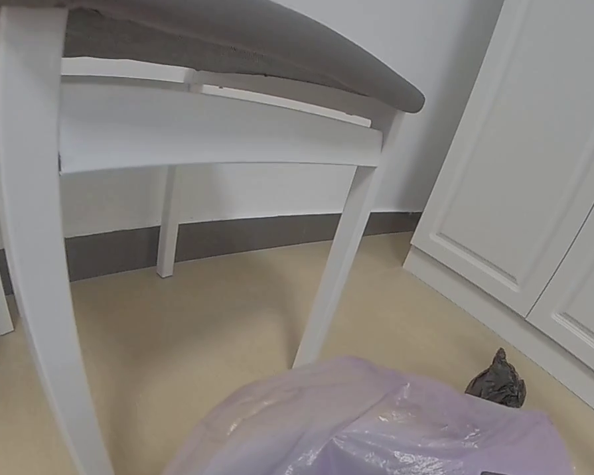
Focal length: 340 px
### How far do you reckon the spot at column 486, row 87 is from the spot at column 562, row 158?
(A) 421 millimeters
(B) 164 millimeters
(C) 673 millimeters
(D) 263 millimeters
D

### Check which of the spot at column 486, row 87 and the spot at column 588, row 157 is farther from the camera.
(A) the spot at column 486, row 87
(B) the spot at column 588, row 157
A

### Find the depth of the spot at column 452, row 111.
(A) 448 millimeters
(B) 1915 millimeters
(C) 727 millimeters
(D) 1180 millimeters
D

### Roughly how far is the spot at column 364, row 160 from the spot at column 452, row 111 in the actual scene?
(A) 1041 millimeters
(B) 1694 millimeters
A

